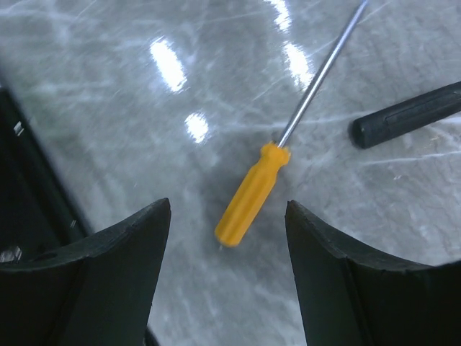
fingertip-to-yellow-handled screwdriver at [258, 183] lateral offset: right by 1.8 centimetres
